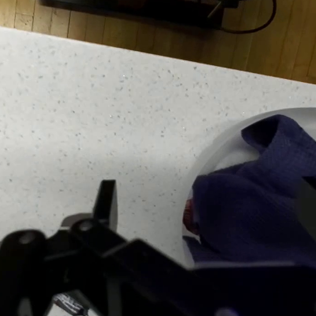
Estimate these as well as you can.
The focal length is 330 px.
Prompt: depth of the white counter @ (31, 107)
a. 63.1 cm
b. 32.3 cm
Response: b

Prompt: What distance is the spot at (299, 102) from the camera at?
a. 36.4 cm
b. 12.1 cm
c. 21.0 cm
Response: a

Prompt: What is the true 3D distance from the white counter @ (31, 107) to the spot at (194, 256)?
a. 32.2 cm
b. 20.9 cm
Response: b

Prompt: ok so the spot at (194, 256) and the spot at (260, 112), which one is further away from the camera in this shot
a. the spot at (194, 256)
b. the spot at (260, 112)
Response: b

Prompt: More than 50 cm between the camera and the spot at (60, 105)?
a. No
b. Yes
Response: a

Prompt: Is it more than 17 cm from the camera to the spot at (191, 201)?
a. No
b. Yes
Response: b

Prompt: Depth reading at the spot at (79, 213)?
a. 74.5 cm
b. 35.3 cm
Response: b

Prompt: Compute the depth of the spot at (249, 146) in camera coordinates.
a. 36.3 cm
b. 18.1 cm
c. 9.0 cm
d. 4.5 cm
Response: a

